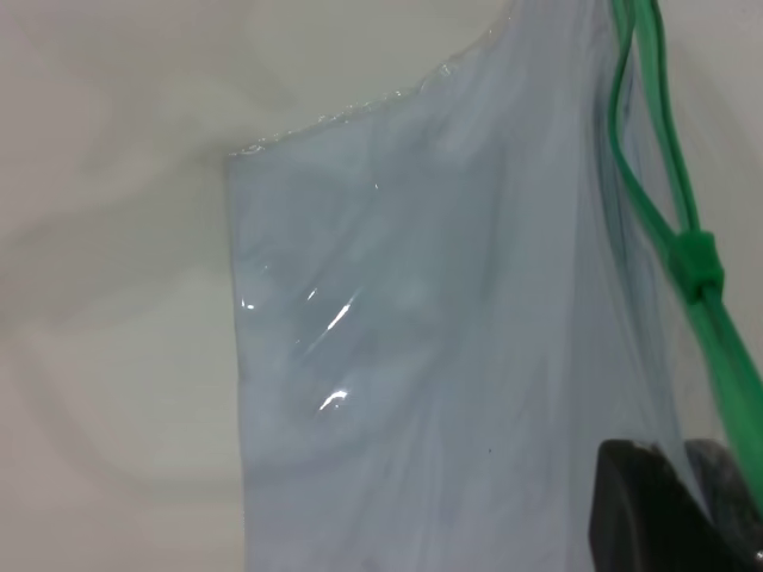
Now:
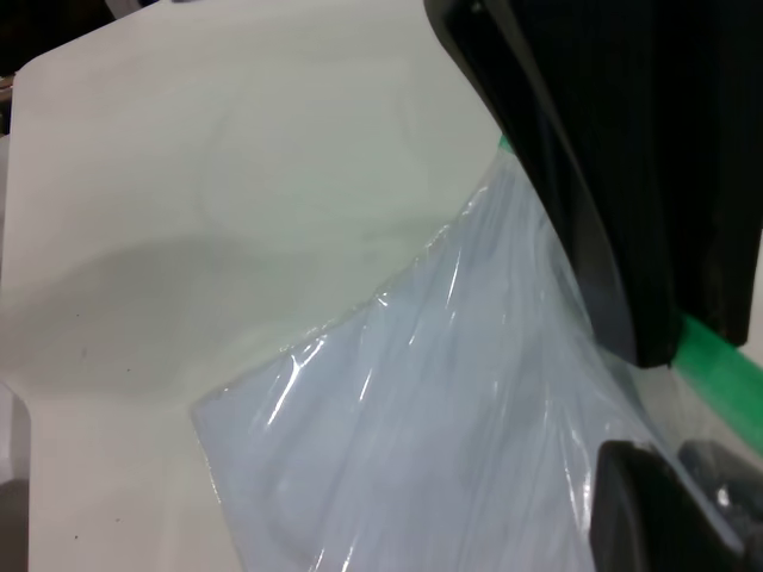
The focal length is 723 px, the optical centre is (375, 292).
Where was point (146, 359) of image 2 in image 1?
out of view
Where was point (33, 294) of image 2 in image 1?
out of view
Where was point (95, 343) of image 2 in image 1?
out of view
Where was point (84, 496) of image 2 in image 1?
out of view
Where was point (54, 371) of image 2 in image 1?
out of view
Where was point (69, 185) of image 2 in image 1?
out of view
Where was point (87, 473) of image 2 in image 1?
out of view
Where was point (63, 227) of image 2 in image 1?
out of view
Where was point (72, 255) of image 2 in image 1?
out of view
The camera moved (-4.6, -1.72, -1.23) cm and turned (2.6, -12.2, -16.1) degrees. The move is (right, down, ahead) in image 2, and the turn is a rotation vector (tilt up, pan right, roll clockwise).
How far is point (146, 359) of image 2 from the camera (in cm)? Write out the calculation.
In image 1: out of view, so can't triangulate
Depth: about 41.8 cm
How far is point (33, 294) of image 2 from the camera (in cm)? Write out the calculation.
In image 1: out of view, so can't triangulate
Depth: about 48.4 cm
